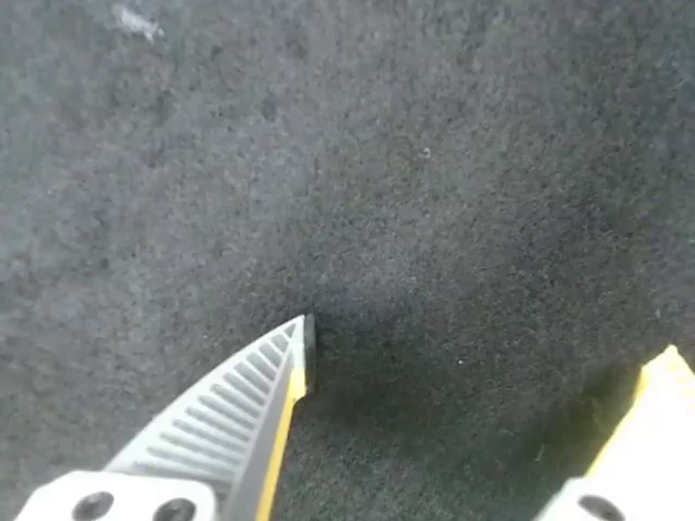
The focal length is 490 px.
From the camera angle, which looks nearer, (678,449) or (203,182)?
(678,449)

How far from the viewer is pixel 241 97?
106 millimetres

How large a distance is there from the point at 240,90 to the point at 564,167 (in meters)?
0.075

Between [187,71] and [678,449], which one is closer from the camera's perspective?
[678,449]

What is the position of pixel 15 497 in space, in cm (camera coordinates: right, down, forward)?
(-8.2, 6.2, 12.5)

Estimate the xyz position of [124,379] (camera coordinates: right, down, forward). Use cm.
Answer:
(-5.1, 3.0, 11.9)

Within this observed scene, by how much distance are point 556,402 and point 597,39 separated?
8.7cm

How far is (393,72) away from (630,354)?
92 millimetres

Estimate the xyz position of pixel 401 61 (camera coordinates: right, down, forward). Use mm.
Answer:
(14, -42, 107)

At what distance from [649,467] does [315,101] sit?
0.092 meters

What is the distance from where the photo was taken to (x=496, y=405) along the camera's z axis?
0.126 metres

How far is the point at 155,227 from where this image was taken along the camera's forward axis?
11.1 cm

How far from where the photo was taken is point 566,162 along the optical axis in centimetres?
11.4

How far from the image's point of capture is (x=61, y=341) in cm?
11.6

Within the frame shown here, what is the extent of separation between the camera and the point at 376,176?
11.2 cm

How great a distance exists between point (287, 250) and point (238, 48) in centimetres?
4.4

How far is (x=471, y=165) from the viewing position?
0.112m

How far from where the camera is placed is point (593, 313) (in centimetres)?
12.2

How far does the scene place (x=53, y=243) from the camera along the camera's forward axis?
111 mm

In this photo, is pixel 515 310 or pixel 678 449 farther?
pixel 515 310

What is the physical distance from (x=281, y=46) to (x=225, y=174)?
0.030 meters
